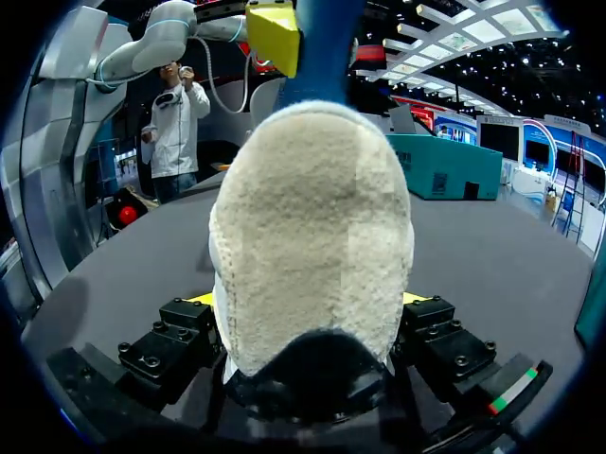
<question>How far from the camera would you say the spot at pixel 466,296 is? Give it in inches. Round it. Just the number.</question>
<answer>5</answer>
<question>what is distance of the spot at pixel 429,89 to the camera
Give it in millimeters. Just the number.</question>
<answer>4311</answer>
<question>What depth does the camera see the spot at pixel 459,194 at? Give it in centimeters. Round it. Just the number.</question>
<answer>37</answer>
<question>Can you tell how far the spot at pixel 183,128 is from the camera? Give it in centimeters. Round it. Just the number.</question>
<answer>110</answer>
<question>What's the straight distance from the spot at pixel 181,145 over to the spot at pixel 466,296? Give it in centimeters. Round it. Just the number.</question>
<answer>152</answer>
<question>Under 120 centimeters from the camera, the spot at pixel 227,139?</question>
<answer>Nope.</answer>
